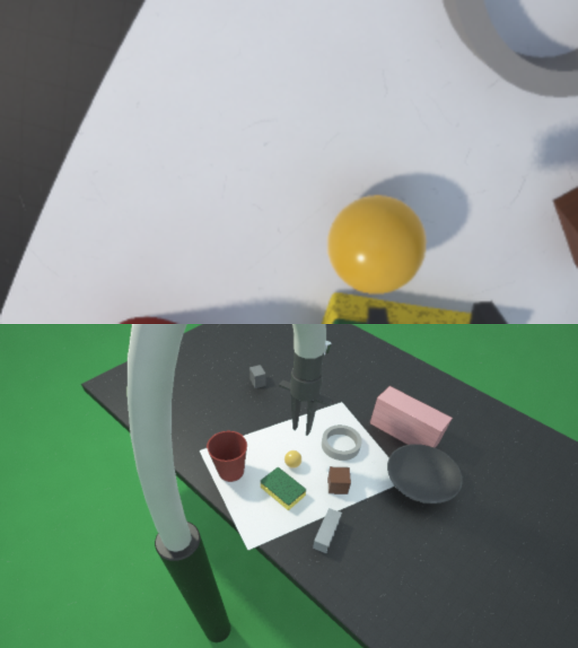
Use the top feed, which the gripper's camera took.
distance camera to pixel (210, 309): 28 cm
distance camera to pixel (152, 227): 26 cm
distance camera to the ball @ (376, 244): 22 cm
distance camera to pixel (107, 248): 27 cm
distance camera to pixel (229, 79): 23 cm
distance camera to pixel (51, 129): 24 cm
